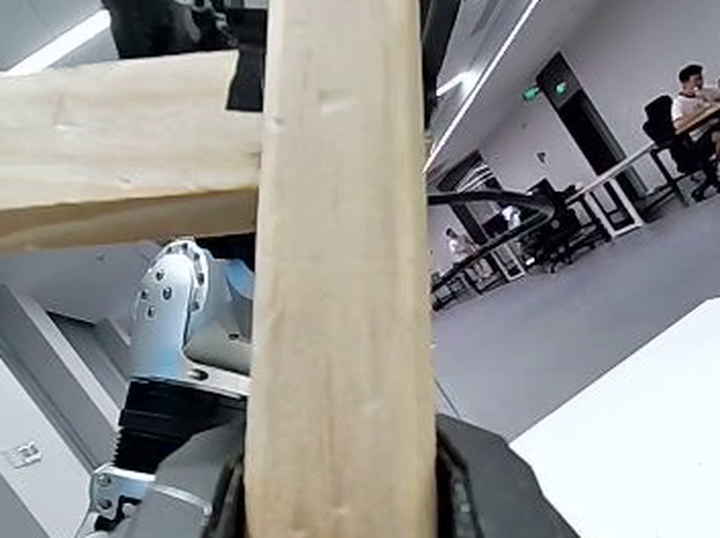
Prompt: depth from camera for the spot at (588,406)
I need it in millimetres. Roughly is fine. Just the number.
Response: 692

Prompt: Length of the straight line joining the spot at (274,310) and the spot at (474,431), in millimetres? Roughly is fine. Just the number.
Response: 31

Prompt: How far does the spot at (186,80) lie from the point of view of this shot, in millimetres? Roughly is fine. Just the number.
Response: 129

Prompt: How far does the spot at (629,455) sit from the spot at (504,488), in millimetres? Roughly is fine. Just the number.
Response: 521

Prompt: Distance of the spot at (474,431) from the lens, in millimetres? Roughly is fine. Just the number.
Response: 80

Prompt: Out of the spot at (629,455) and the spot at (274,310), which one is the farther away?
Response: spot at (629,455)

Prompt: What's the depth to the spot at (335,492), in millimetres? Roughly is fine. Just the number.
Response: 67

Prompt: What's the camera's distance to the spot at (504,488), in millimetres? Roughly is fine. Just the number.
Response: 67

